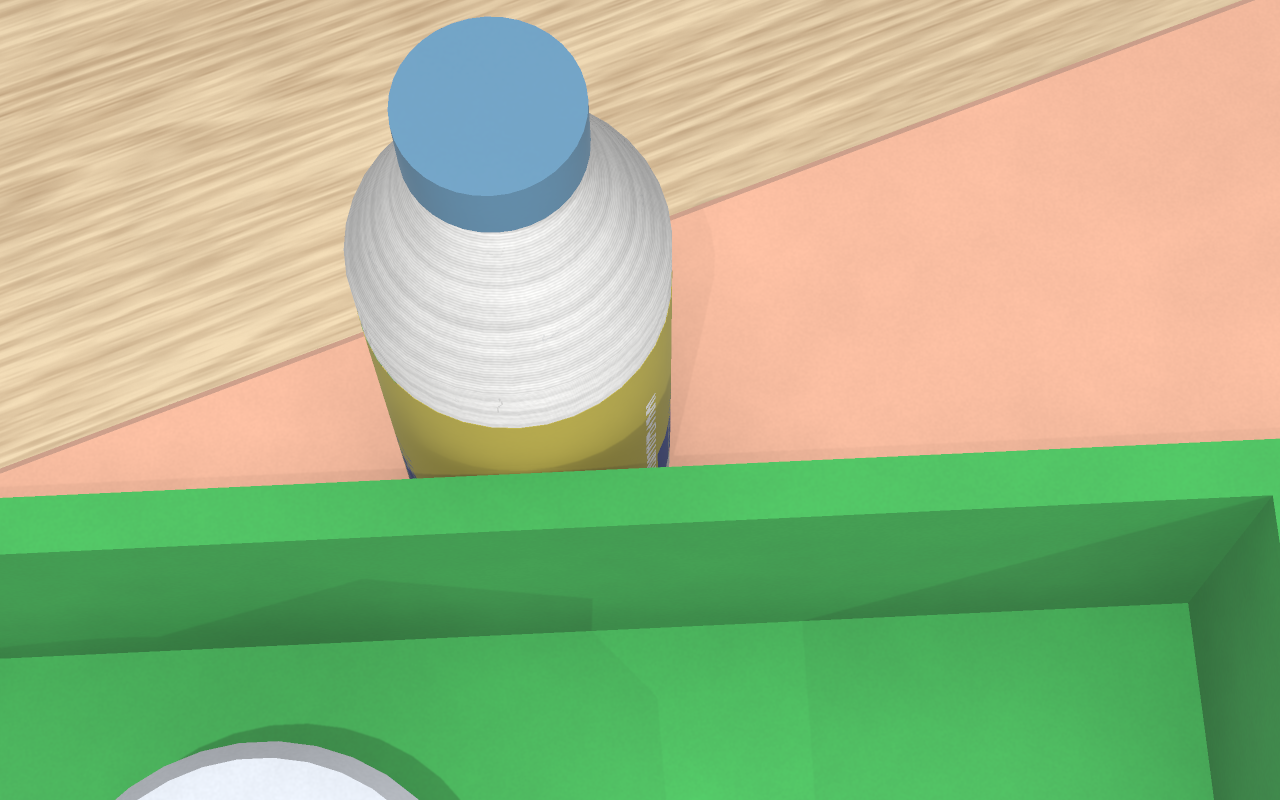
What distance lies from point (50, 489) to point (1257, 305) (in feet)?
0.866

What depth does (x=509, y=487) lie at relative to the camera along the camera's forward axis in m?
0.423

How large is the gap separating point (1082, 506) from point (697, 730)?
0.101m

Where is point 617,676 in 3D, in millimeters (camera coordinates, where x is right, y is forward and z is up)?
(-5, 484, -57)

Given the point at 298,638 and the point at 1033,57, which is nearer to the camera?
the point at 298,638

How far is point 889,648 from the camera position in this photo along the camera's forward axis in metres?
0.486

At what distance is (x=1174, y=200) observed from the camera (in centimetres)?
52.4

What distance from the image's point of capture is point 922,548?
17.41 inches

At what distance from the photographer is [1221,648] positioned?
463 millimetres

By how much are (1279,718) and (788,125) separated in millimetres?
955

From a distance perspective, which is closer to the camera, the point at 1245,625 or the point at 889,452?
the point at 1245,625

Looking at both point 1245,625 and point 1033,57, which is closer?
point 1245,625

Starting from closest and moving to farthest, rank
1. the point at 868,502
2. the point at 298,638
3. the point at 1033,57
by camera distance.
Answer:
1. the point at 868,502
2. the point at 298,638
3. the point at 1033,57

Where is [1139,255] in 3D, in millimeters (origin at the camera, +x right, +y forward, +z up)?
(110, 519, 32)

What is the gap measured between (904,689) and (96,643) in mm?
165

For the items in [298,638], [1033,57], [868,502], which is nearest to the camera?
[868,502]

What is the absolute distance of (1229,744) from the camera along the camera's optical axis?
0.460 m

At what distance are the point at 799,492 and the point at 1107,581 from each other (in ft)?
0.272

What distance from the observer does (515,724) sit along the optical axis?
0.481 m

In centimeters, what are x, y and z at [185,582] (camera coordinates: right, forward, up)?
(-8.5, 44.1, -3.4)

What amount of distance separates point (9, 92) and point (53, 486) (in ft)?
3.007

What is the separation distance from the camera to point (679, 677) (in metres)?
0.484

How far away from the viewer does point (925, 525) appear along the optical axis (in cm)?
42.9
